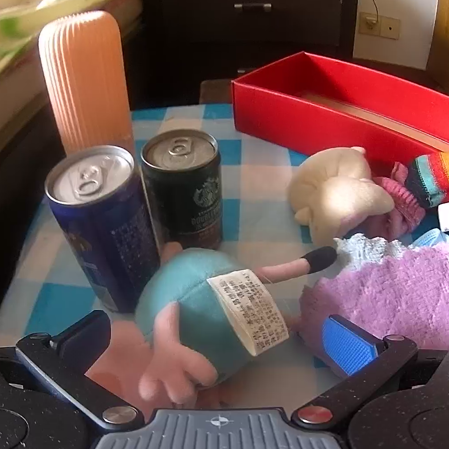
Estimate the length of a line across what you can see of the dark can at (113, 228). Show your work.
Actual size: about 5.0 cm
Edge pixels: (70, 245), (149, 214)
Size in pixels = sqrt((149 - 70)^2 + (245 - 214)^2) = 85 px
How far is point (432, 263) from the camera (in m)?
0.18
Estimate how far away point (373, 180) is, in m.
0.27
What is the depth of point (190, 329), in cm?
15.4
